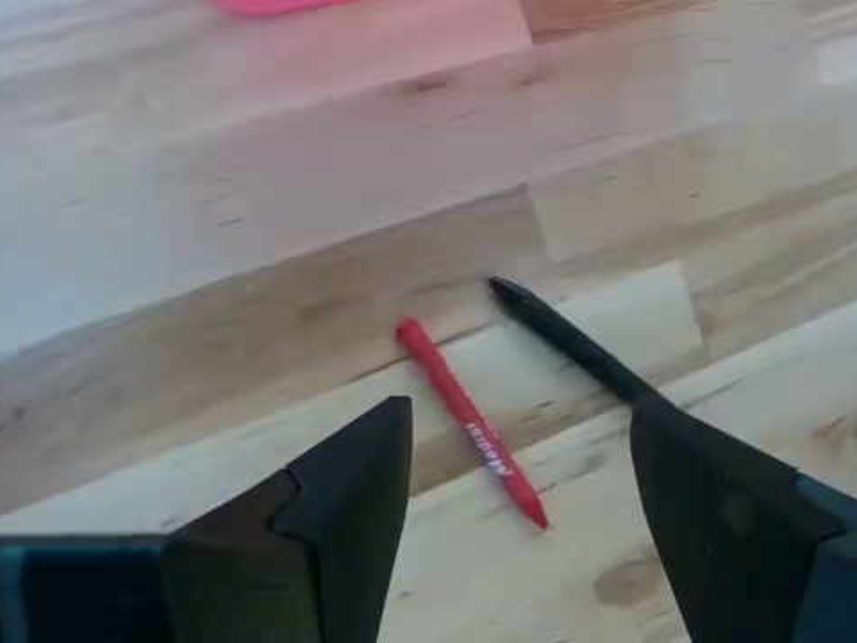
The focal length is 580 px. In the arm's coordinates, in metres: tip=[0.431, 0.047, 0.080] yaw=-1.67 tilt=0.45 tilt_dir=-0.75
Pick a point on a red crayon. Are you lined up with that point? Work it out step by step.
Red crayon: pixel (413, 338)
Going straight down, the gripper lands at: (438, 385)
Offset right in the picture ~ -0.009 m
Offset up in the picture ~ 0.015 m
Picture right, in the arm's axes = (cos(yaw), sin(yaw)) = (cos(-1.67), sin(-1.67)) = (-0.099, -0.995)
Picture up, in the arm's axes = (-sin(yaw), cos(yaw)) = (0.995, -0.099)
Move = offset right * picture right + offset up * picture up = -0.009 * (-0.099, -0.995) + 0.015 * (0.995, -0.099) = (0.016, 0.007) m
New position = tip + move = (0.431, 0.047) + (0.016, 0.007) = (0.447, 0.054) m
Length of the move = sqrt(0.016**2 + 0.007**2) = 0.017 m
Lined up (within 0.02 m)? 0.017 < 0.02, so yes
